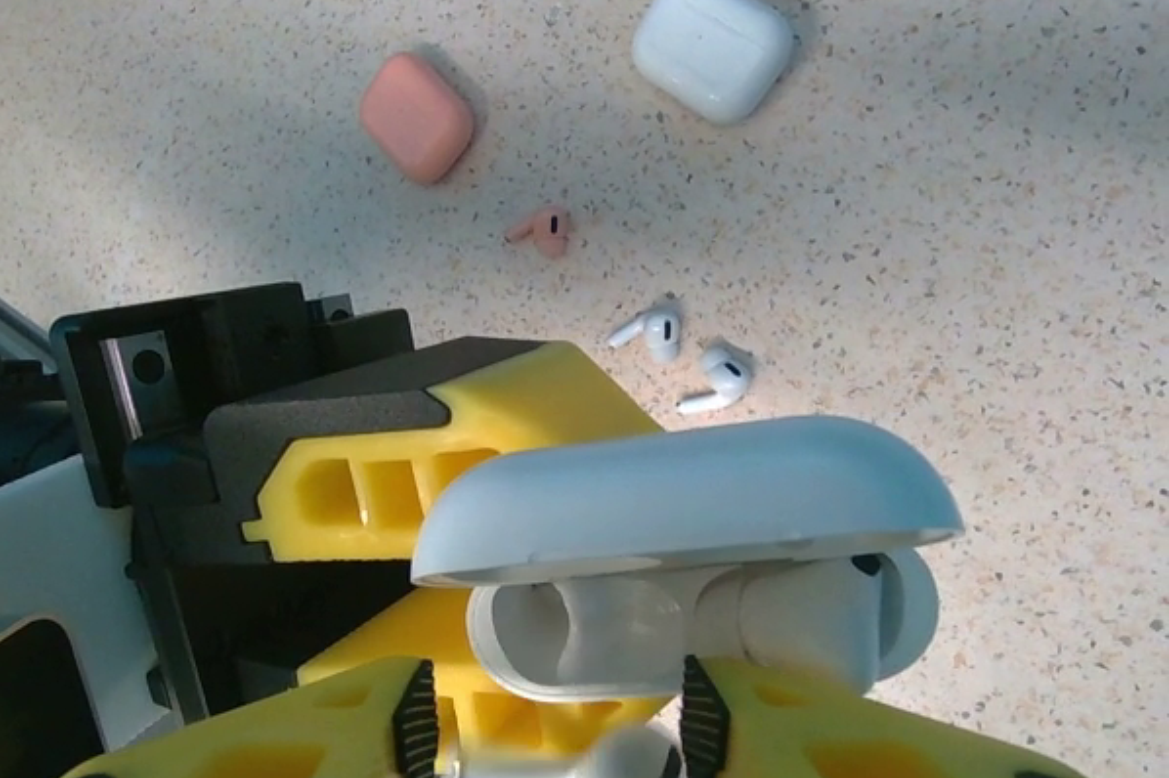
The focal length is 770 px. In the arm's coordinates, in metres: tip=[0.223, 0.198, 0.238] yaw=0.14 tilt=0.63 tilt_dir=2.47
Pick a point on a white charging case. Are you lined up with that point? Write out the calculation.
White charging case: pixel (710, 43)
Where the gripper would land, going straight down: (590, 666)
Offset right in the picture: about -0.035 m, ignoring height (the point only appears right of the landing spot because of the viewpoint)
Offset up in the picture: about 0.169 m
Picture right, in the arm's axes = (cos(yaw), sin(yaw)) = (cos(0.14), sin(0.14)) = (0.990, 0.140)
Picture up, in the arm's axes = (-sin(yaw), cos(yaw)) = (-0.140, 0.990)
Move = offset right * picture right + offset up * picture up = -0.035 * (0.990, 0.140) + 0.169 * (-0.140, 0.990) = (-0.058, 0.162) m
Target = tip + move = (0.223, 0.198) + (-0.058, 0.162) = (0.165, 0.360) m
Length of the move = sqrt((-0.058)^2 + 0.162^2) = 0.172 m
Lined up (within 0.02 m)? 0.172 >= 0.02, so no
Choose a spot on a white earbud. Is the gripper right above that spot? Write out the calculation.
White earbud: pixel (728, 372)
Where the gripper would land, going straight down: (590, 666)
Offset right in the picture: about -0.032 m, ignoring height (the point only appears right of the landing spot because of the viewpoint)
Offset up in the picture: about 0.045 m
Picture right, in the arm's axes = (cos(yaw), sin(yaw)) = (cos(0.14), sin(0.14)) = (0.990, 0.140)
Picture up, in the arm's axes = (-sin(yaw), cos(yaw)) = (-0.140, 0.990)
Move = offset right * picture right + offset up * picture up = -0.032 * (0.990, 0.140) + 0.045 * (-0.140, 0.990) = (-0.038, 0.040) m
Target = tip + move = (0.223, 0.198) + (-0.038, 0.040) = (0.185, 0.238) m
Length of the move = sqrt((-0.038)^2 + 0.040^2) = 0.055 m
Lined up (within 0.02 m)? 0.055 >= 0.02, so no
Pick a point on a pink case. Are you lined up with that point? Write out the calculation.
Pink case: pixel (415, 116)
Where the gripper would land, going straight down: (590, 666)
Offset right in the picture: about -0.173 m
Offset up in the picture: about 0.166 m
Picture right, in the arm's axes = (cos(yaw), sin(yaw)) = (cos(0.14), sin(0.14)) = (0.990, 0.140)
Picture up, in the arm's axes = (-sin(yaw), cos(yaw)) = (-0.140, 0.990)
Move = offset right * picture right + offset up * picture up = -0.173 * (0.990, 0.140) + 0.166 * (-0.140, 0.990) = (-0.195, 0.140) m
Target = tip + move = (0.223, 0.198) + (-0.195, 0.140) = (0.028, 0.338) m
Length of the move = sqrt((-0.195)^2 + 0.140^2) = 0.240 m
Lined up (within 0.02 m)? 0.240 >= 0.02, so no
